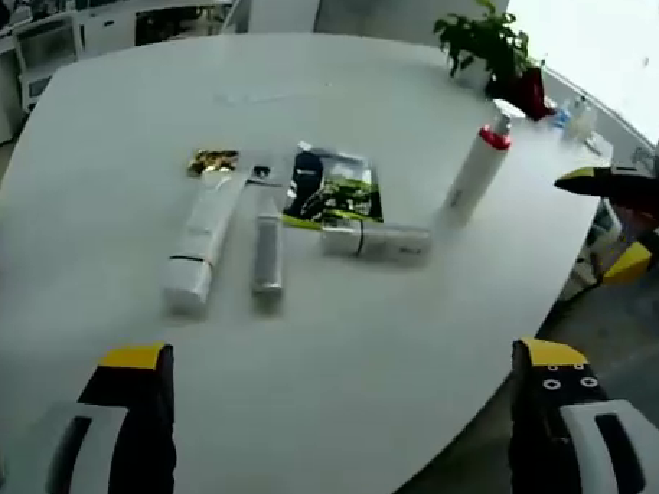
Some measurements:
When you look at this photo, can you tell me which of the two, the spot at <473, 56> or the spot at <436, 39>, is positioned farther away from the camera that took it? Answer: The spot at <436, 39>.
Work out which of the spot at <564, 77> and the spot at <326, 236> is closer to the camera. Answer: The spot at <326, 236>.
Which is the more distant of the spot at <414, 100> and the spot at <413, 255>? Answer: The spot at <414, 100>.
